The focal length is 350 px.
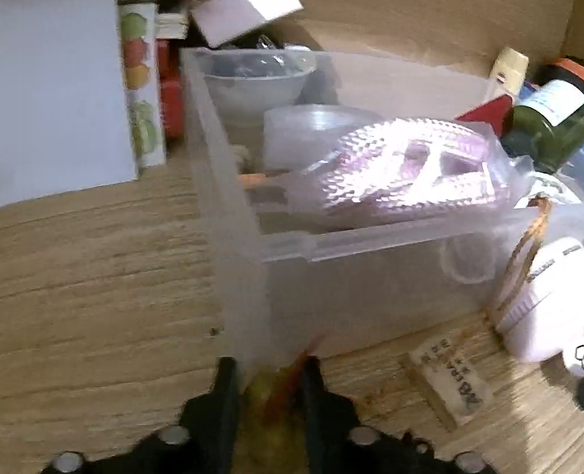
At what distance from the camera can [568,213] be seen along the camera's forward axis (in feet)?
0.363

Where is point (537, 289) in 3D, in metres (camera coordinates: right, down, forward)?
(0.096, 0.017, 0.113)

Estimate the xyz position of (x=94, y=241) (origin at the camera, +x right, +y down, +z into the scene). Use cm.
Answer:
(-10.5, 0.0, 16.8)

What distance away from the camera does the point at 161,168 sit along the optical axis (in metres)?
0.220

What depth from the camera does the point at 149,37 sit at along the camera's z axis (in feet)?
0.555

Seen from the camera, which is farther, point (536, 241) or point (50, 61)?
point (50, 61)

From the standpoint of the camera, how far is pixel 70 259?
157 millimetres

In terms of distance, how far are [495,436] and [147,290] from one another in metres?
0.170

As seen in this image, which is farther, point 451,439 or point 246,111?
point 246,111

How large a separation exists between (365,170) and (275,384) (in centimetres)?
7.5

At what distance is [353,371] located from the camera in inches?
5.31

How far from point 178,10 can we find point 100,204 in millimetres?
126

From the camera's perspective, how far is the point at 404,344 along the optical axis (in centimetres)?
14.6

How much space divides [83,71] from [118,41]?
0.98 inches

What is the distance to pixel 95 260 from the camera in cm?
15.9

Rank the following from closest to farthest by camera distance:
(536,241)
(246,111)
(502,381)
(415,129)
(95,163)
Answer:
(415,129) → (536,241) → (502,381) → (95,163) → (246,111)

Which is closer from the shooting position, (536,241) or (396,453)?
(396,453)

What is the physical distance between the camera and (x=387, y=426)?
11.8 cm

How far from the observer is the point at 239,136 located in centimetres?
23.4

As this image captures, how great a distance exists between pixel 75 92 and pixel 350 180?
0.530 ft

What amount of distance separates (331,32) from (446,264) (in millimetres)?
288

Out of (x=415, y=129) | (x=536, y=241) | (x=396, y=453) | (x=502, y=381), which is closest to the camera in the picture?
(x=396, y=453)

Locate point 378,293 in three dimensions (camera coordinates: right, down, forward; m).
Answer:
(0.025, 0.016, 0.100)
